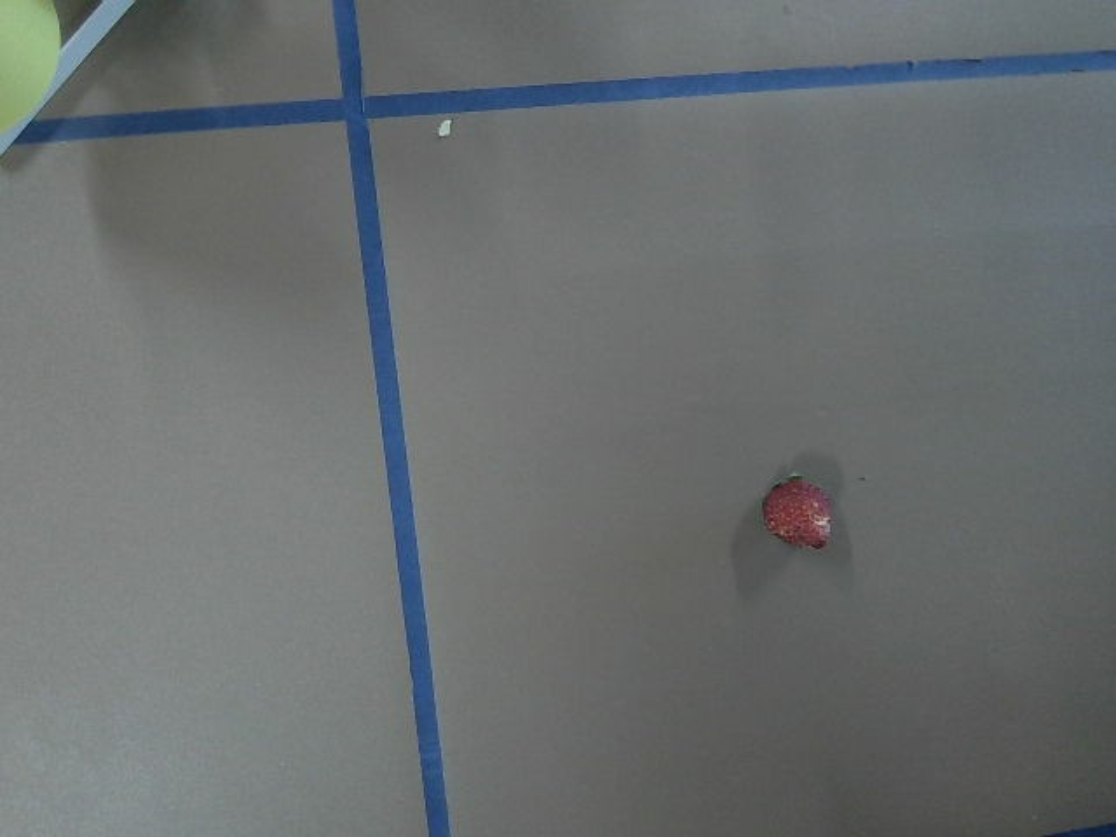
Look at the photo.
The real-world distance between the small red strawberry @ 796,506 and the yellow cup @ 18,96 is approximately 33.8 centimetres.
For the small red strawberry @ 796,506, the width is 3.1 centimetres.
